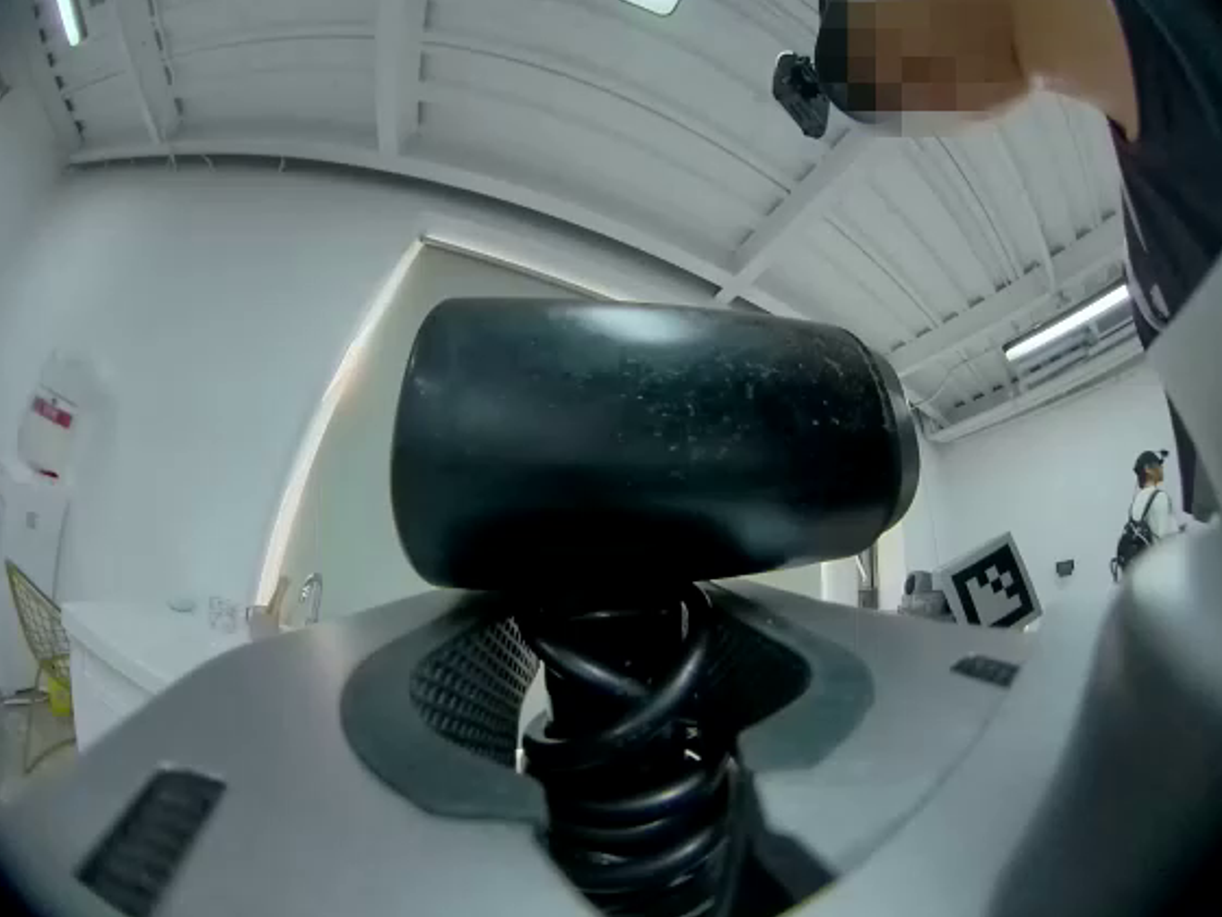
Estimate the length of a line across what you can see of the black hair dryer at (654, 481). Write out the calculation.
Real span ≈ 7.5 cm
Edge pixels: (654, 303), (654, 580)
Span in the image = 580 − 303 = 277 px
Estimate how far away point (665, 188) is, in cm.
155.5
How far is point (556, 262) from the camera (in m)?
1.684
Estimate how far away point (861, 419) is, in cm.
7.7
